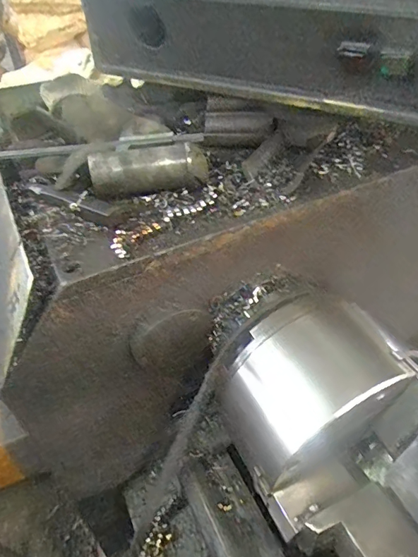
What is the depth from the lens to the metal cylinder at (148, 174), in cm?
48.2
